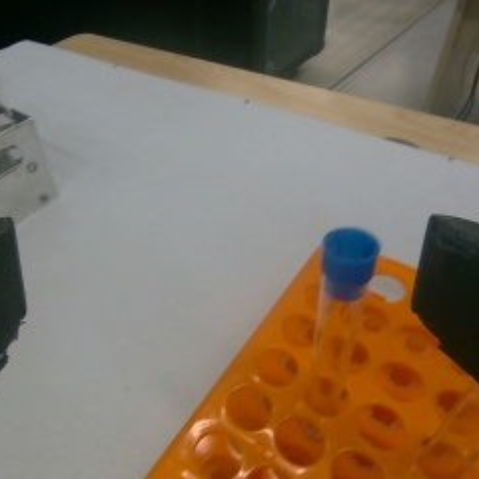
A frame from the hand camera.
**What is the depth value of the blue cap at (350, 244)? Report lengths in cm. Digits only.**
13.1

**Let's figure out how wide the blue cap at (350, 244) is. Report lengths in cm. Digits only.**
1.4

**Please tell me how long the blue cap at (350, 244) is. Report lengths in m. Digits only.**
0.022

